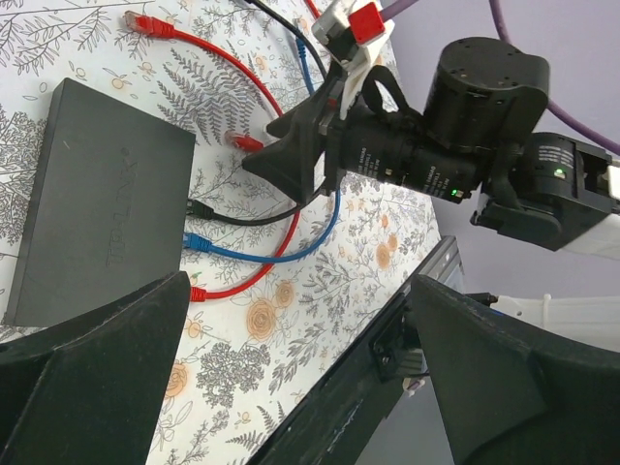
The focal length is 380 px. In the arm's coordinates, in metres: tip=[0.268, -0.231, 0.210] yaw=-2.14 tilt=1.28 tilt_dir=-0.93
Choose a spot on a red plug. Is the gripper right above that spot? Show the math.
Red plug: pixel (145, 24)
Spot straight below the gripper: (97, 299)
Gap right in the picture ≈ 0.000 m
Gap up in the picture ≈ 0.221 m
Picture right, in the arm's axes = (cos(yaw), sin(yaw)) = (cos(-2.14), sin(-2.14)) = (-0.539, -0.842)
Picture up, in the arm's axes = (-sin(yaw), cos(yaw)) = (0.842, -0.539)
Move = gap right * picture right + gap up * picture up = 0.000 * (-0.539, -0.842) + 0.221 * (0.842, -0.539) = (0.186, -0.119) m
Goal = tip + move = (0.268, -0.231) + (0.186, -0.119) = (0.454, -0.350) m
Length of the move = sqrt(0.186^2 + (-0.119)^2) = 0.221 m
Lined up (within 0.02 m)? 0.221 >= 0.02, so no
